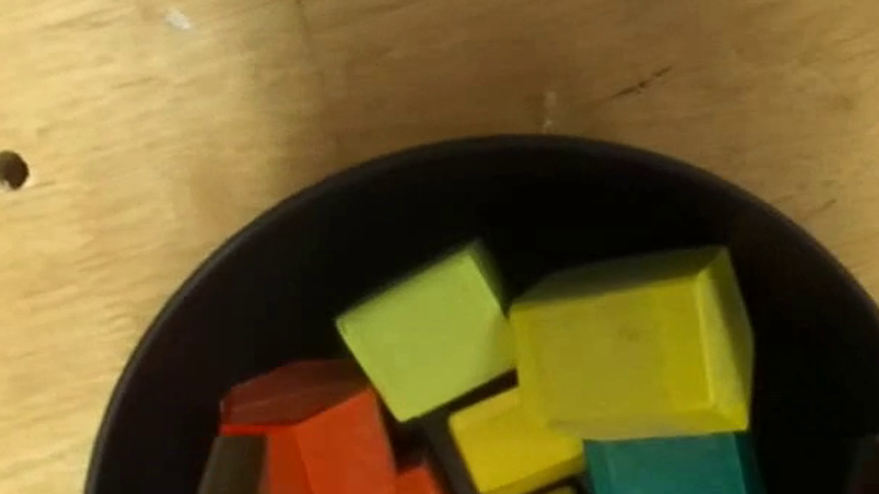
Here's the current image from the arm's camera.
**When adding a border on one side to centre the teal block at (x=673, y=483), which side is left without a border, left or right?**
left

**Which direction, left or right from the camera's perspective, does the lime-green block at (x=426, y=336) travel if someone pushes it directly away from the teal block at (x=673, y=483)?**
left

